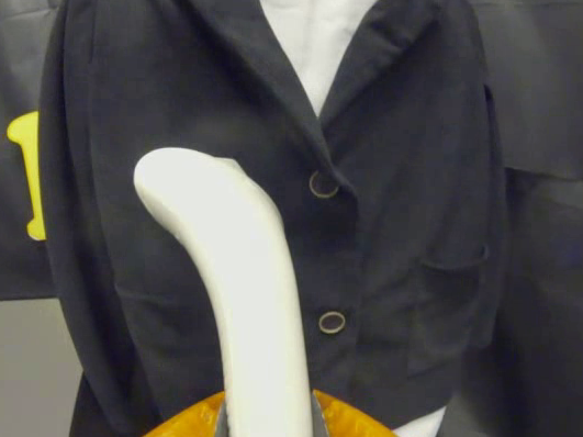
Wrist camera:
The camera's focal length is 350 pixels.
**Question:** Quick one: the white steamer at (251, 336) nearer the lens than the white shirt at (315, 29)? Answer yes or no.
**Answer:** Yes.

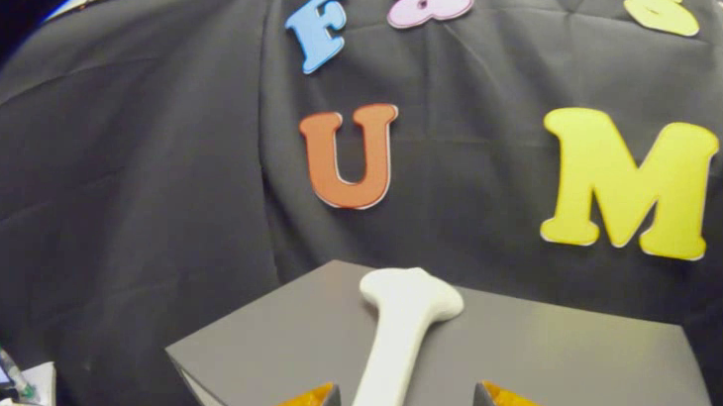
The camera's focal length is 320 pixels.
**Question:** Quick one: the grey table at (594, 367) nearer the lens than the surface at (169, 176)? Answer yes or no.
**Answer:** Yes.

